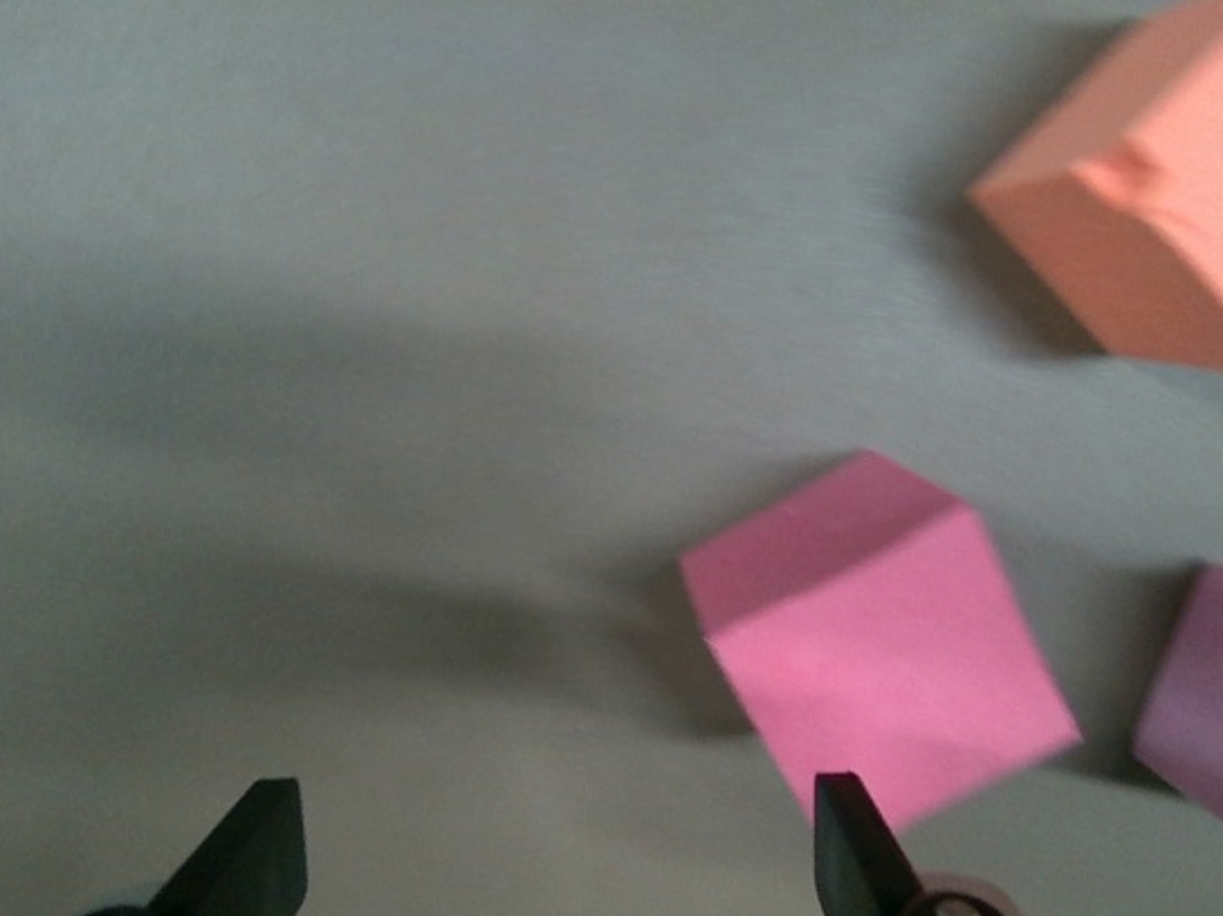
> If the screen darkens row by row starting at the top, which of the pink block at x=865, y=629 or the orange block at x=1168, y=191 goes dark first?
the orange block
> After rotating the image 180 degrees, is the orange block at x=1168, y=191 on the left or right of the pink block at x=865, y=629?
left
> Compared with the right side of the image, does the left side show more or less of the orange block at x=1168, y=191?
less
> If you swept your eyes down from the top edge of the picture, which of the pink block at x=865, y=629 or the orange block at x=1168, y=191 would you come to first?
the orange block
